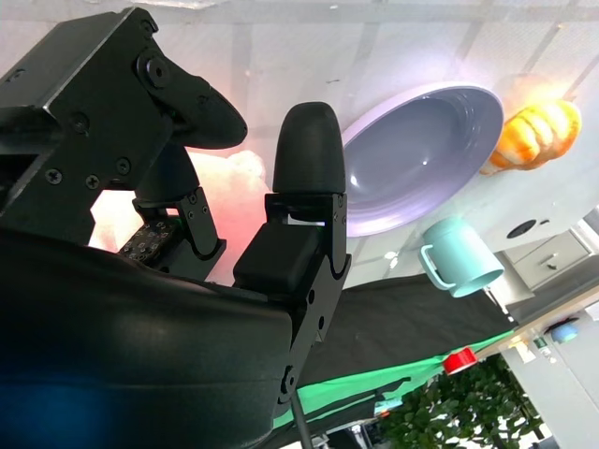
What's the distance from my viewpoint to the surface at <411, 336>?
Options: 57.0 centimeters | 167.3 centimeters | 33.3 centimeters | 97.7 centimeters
97.7 centimeters

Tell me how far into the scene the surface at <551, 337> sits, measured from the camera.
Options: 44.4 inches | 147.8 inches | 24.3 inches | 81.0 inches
81.0 inches

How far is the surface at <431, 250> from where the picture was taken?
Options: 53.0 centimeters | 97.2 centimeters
53.0 centimeters

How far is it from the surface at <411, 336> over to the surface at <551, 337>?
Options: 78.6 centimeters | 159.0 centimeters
159.0 centimeters

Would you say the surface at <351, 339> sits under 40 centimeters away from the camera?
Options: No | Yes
No

